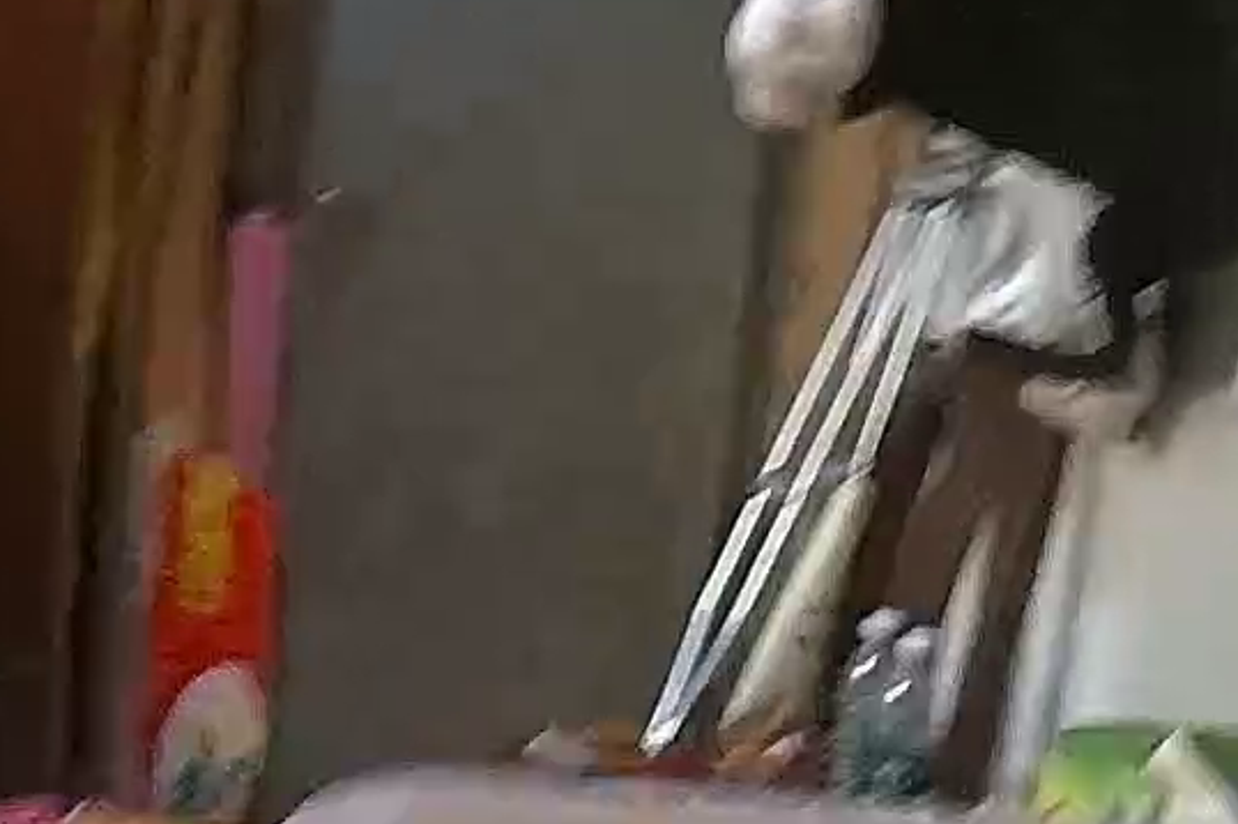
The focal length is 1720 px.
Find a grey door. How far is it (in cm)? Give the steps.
Position in the image: (495, 166)
Opposite edges: (311, 202), (755, 245)
Apparent size = √((755 − 311)² + (245 − 202)²) = 446 px
True size ≈ 71.8 cm
Depth = focal length × true size ÷ apparent size = 1720 × 71.8 ÷ 446 = 276.9 cm
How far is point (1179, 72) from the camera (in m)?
1.353
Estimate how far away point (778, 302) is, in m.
2.786
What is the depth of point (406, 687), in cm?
267.1
